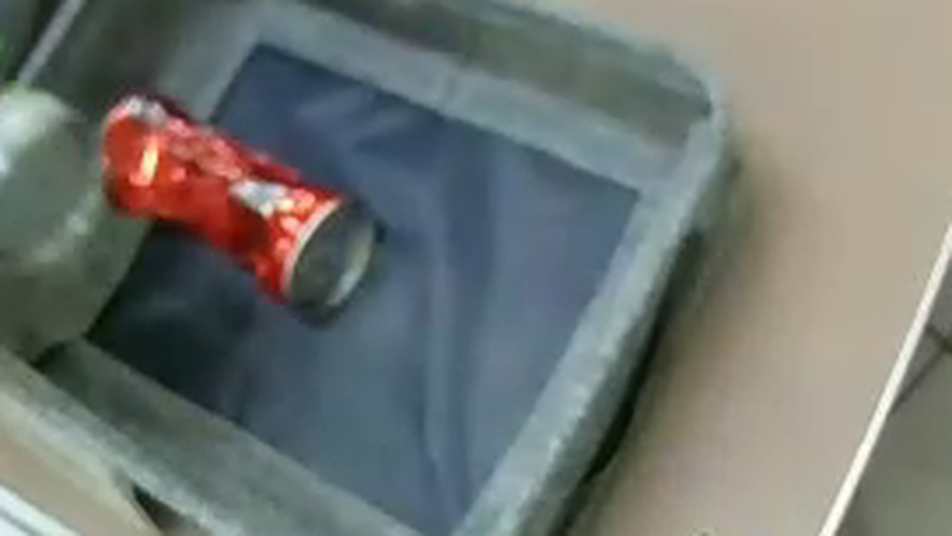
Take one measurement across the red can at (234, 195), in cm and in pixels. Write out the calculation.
Actual size ≈ 4.3 cm
Edges: (208, 244), (258, 151)
Apparent size = √((258 - 208)² + (244 - 151)²) = 106 px
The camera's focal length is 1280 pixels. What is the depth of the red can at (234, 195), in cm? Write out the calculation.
Depth = focal length × actual size / apparent size = 1280 × 4.3 / 106 = 51.9 cm
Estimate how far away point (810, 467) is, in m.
0.441
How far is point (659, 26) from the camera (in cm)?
51.8
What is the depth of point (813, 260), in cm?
46.3
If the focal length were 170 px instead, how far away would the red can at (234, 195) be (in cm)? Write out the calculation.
Depth = focal length × actual size / apparent size = 170 × 4.3 / 106 = 6.9 cm
